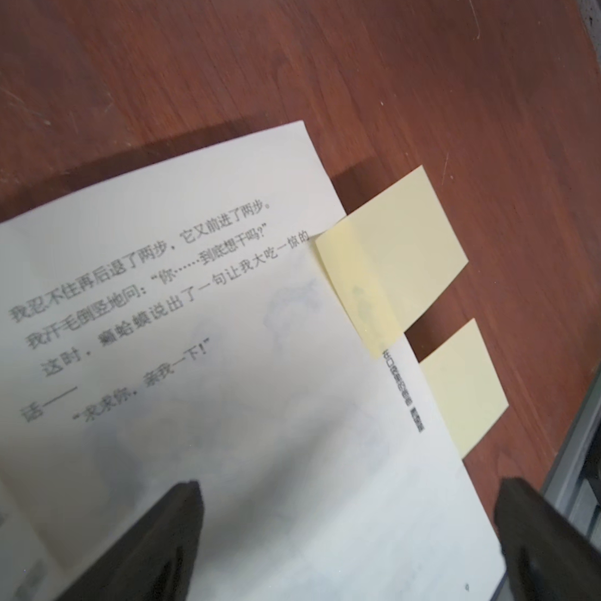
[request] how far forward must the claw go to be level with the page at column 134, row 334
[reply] 3.5cm forward.
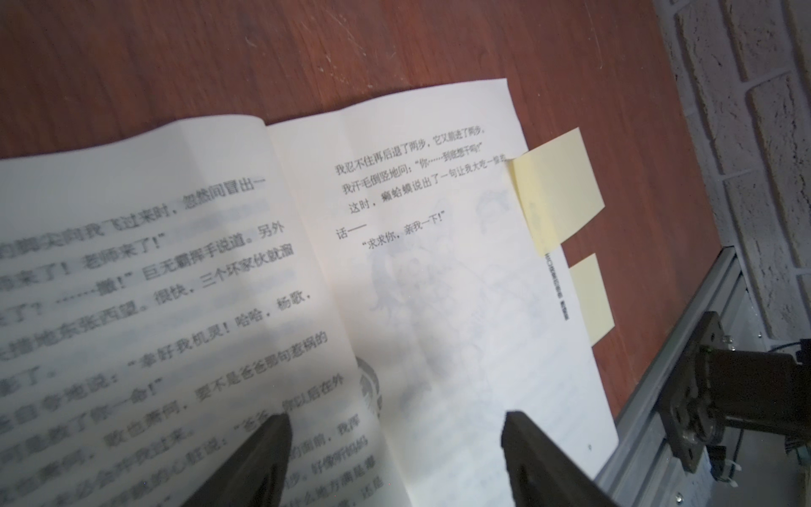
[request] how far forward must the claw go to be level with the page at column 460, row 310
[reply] 5.9cm forward.
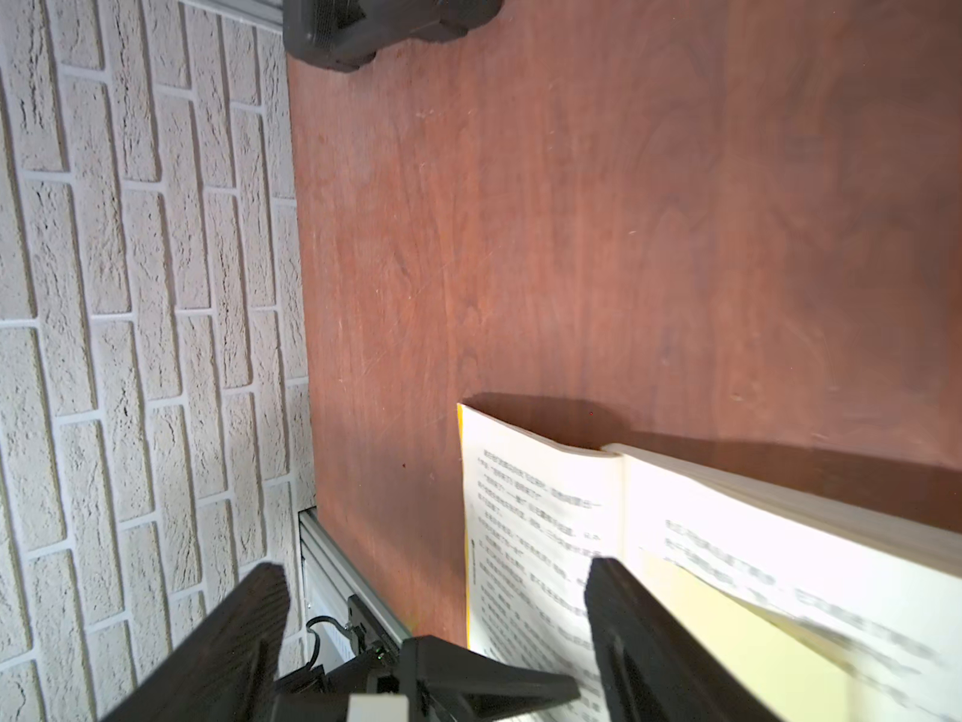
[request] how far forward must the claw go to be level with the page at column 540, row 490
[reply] 12.6cm forward.
